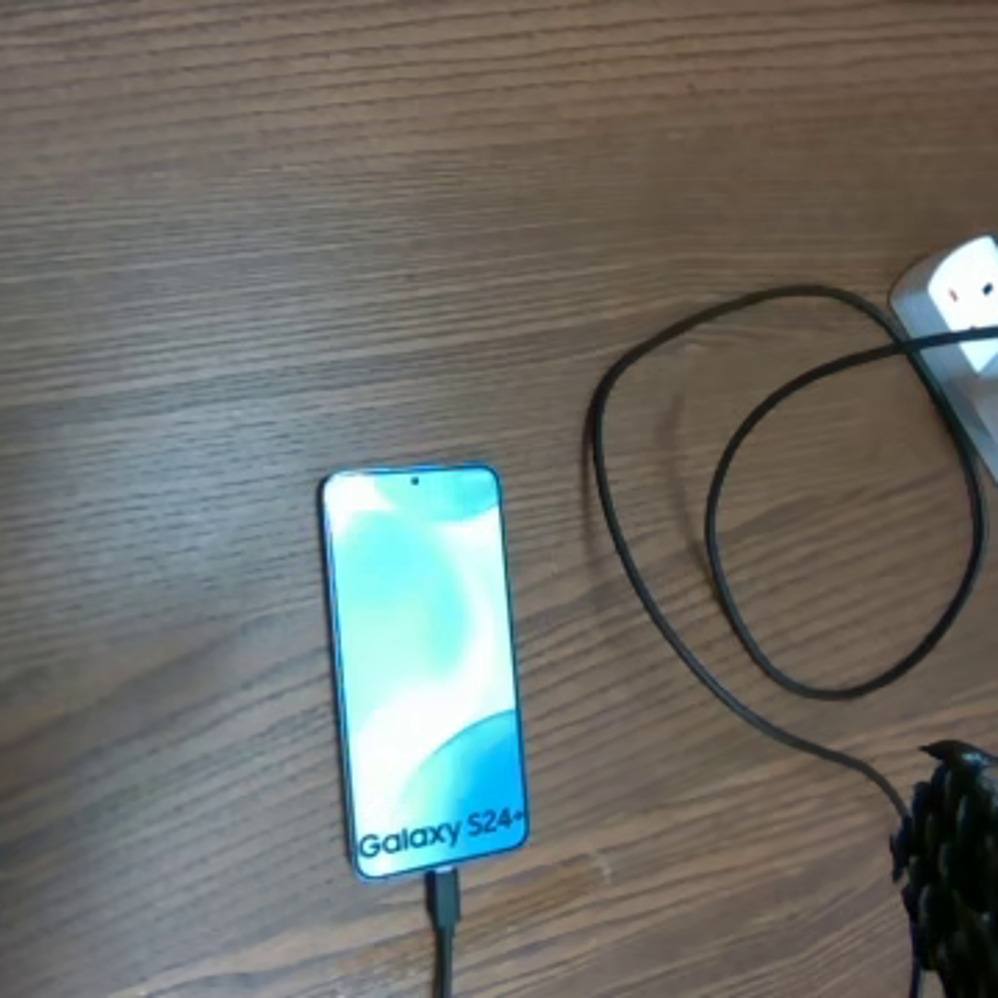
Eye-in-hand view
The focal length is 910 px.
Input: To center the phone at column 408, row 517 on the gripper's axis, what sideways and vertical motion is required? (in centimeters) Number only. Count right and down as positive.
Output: [-0.5, 9.1]
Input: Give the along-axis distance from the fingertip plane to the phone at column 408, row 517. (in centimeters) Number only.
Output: 24.8
